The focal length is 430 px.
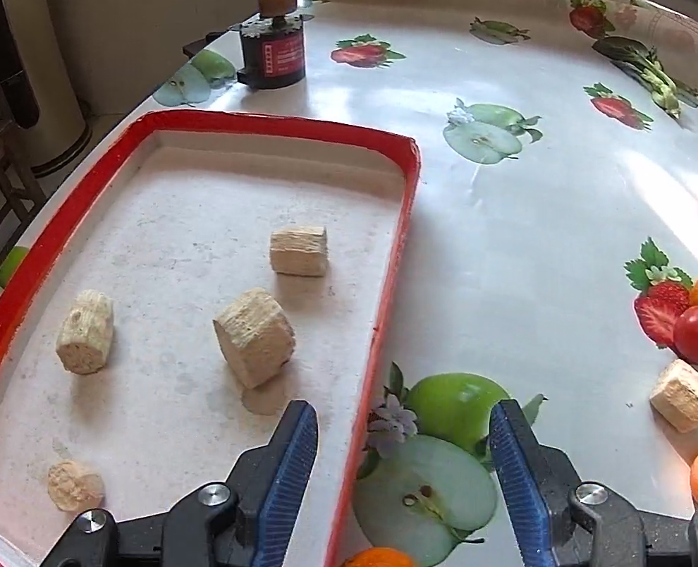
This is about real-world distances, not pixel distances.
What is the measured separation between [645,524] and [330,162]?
0.266m

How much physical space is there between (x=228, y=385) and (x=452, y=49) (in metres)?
0.411

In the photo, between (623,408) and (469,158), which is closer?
(623,408)

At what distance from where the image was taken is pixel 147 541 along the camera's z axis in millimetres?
69

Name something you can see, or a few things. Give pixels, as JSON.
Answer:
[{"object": "red-rimmed white tray", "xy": [397, 231]}]

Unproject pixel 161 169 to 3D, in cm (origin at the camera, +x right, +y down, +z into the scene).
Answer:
(-13.7, -8.2, 28.7)

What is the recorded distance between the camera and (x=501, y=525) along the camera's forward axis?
0.153 metres

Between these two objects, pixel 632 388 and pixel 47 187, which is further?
pixel 47 187

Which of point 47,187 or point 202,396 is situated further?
point 47,187

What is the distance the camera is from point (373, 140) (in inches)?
10.49

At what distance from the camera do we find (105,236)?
249 mm

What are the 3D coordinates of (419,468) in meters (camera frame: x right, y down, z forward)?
(0.029, 0.078, 0.170)

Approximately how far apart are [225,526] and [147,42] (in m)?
1.924

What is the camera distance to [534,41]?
0.455m

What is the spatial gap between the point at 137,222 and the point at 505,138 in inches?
10.75

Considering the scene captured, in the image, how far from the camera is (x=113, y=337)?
0.206 m

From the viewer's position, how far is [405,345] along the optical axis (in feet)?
0.677

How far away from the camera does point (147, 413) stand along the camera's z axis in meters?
0.182
